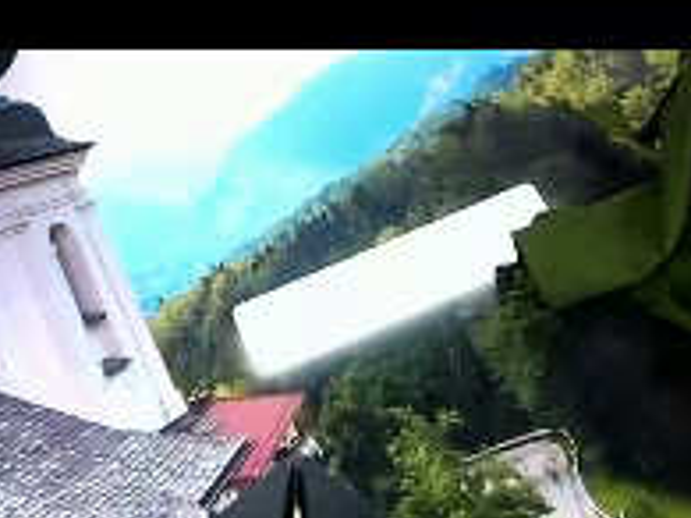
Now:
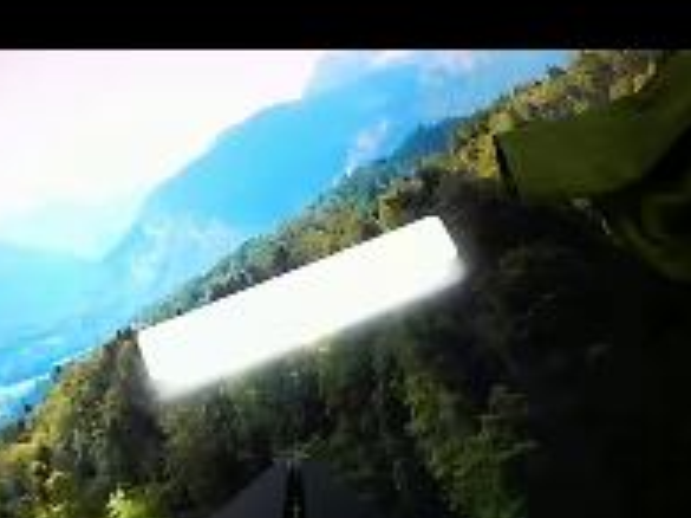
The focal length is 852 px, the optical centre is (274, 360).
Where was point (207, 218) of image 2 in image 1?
[290, 164]
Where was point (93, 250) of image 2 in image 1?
[186, 197]
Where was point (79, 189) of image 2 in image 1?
[172, 141]
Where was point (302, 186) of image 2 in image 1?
[380, 130]
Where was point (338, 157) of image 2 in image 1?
[415, 100]
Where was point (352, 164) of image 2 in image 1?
[428, 107]
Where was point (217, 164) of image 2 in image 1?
[299, 113]
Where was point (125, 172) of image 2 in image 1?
[213, 123]
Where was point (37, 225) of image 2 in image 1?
[134, 175]
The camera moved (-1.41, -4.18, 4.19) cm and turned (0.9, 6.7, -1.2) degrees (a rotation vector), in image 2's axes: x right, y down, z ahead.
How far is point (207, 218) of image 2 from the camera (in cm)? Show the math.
Same point in image 1: (290, 164)
Lens distortion: small
With the camera's turn undone = (290, 164) rotated by (-0.9, -6.7, 1.2) degrees = (194, 177)
Disparity in y = 177 - 218 = -41 px
Pixels from centre = 177 - 360 = -183 px
Depth = (focal length * move down - pixels from centre * move ahead) / disparity = (852 * (-4.18) - (-183) * 4.19) / (-41) = (-3561.36 - (-766.77)) / (-41) = -2794.59 / (-41) = 68.2 cm
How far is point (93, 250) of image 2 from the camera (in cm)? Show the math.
Same point in image 1: (186, 197)
Lens distortion: small
With the camera's turn undone = (186, 197) rotated by (-0.9, -6.7, 1.2) degrees = (87, 205)
Disparity in y = 205 - 250 = -45 px
Pixels from centre = 205 - 360 = -155 px
Depth = (focal length * move down - pixels from centre * move ahead) / disparity = (852 * (-4.18) - (-155) * 4.19) / (-45) = (-3561.36 - (-649.45)) / (-45) = -2911.91 / (-45) = 64.7 cm
